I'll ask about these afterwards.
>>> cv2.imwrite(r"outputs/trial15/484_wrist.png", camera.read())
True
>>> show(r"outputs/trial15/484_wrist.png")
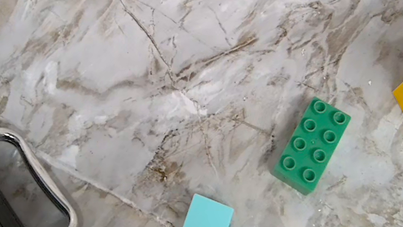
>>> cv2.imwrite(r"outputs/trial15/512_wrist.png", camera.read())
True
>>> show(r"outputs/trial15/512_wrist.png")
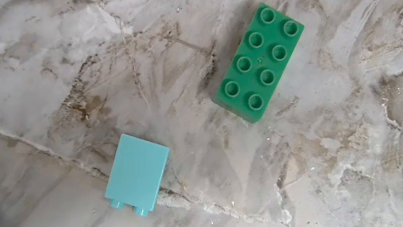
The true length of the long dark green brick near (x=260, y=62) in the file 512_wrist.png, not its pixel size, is 6.6 cm.
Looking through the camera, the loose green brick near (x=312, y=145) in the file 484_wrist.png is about 27.9 cm away.
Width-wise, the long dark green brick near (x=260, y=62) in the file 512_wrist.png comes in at 3.2 cm.
